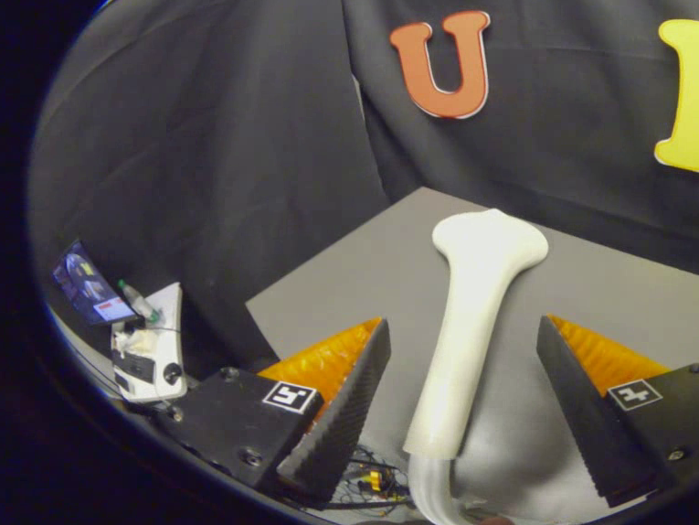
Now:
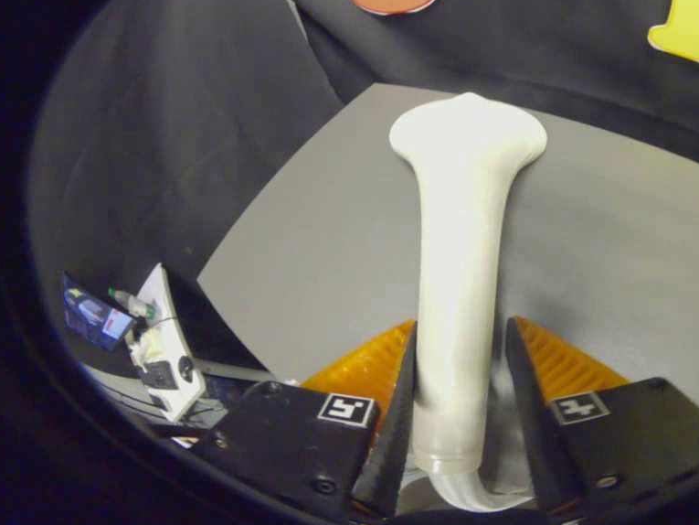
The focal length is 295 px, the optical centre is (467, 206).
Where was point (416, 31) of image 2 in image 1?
[460, 136]
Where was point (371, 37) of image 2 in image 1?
[421, 135]
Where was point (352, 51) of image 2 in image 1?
[402, 146]
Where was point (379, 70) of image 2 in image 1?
[424, 170]
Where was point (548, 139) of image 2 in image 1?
[549, 250]
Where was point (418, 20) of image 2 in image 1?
[463, 125]
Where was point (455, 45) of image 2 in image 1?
[492, 156]
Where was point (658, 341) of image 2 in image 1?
hidden
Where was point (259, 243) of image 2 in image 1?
[314, 293]
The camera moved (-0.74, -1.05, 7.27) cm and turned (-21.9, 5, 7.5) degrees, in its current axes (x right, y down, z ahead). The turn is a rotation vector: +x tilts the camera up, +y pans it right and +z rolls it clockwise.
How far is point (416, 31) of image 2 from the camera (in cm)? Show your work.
Same point in image 1: (460, 136)
Lens distortion: too large to triangulate
Estimated depth ≈ 46.7 cm
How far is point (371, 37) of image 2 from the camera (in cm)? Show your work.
Same point in image 1: (421, 135)
Lens distortion: too large to triangulate
Estimated depth ≈ 50.1 cm
